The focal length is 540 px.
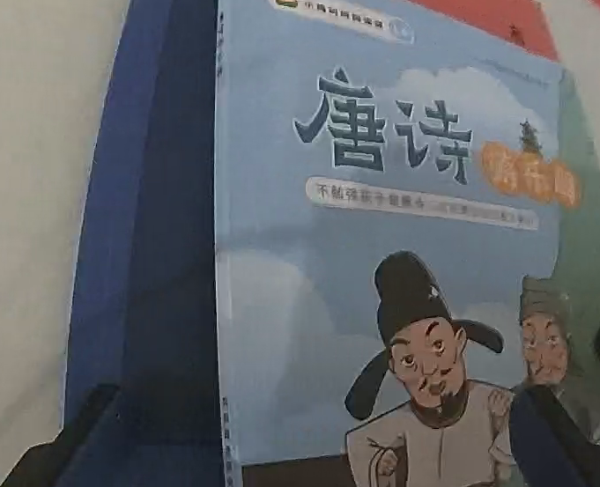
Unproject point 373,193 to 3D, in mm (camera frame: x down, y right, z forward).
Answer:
(-14, 21, 152)

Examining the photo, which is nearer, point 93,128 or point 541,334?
point 93,128

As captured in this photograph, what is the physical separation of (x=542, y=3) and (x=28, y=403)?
314 mm

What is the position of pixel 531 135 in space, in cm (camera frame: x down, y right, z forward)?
(-4.2, 8.9, 19.2)

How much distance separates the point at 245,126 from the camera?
0.468 feet

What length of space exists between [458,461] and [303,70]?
12.1cm

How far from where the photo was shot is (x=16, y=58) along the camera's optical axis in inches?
5.33

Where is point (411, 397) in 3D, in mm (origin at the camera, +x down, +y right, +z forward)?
(41, 29, 137)

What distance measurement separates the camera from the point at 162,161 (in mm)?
141

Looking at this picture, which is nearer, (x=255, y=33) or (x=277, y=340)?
(x=277, y=340)

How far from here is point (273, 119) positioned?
0.15 metres

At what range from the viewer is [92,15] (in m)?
0.15

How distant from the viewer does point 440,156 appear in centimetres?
16.7

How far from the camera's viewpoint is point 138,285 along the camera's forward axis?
0.423 feet

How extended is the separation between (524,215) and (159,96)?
0.411ft

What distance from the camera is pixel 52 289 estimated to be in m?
0.12

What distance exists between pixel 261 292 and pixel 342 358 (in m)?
0.03

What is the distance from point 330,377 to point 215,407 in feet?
0.10

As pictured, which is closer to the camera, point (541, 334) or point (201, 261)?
point (201, 261)

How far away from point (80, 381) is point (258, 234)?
0.186 ft

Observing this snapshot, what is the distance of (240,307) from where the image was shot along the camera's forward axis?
12.7 cm
